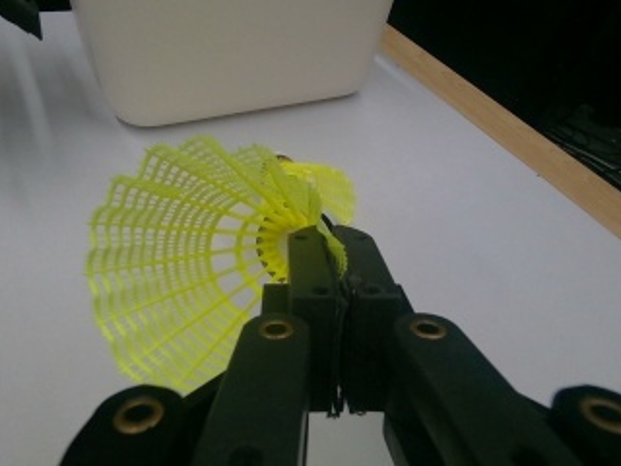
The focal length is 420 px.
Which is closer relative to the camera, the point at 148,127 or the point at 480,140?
the point at 148,127

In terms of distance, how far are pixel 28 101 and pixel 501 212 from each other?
0.389 meters

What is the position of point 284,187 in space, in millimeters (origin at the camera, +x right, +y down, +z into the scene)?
(-10, -17, 161)

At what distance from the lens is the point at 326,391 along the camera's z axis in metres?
0.084

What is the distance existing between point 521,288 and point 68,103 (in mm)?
371

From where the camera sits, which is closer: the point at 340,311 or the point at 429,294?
the point at 340,311

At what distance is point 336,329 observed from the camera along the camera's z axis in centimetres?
8.4

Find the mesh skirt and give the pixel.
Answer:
(173, 282)

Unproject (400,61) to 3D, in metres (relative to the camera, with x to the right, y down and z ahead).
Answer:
(0.105, -0.201, 0.497)

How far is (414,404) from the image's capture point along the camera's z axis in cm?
6.5

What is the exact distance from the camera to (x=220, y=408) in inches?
2.16

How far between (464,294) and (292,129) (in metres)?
0.194

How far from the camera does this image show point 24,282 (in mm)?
228

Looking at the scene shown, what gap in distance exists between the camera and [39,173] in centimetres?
28.2

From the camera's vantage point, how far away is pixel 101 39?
0.272 metres

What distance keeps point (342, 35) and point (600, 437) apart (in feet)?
1.159

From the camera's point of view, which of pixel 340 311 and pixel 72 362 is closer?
pixel 340 311

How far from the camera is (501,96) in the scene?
1.446 m
